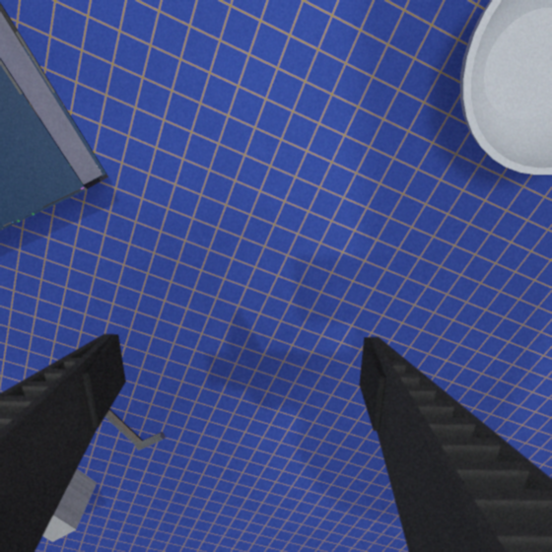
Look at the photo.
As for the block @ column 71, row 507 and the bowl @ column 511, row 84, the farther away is the block.
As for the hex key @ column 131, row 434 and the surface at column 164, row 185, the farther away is the hex key @ column 131, row 434.
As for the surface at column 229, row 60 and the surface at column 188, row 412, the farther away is the surface at column 188, row 412.
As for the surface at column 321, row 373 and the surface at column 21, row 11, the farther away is the surface at column 321, row 373.
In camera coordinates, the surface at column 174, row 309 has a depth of 247 mm.
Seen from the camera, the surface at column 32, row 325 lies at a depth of 252 mm.
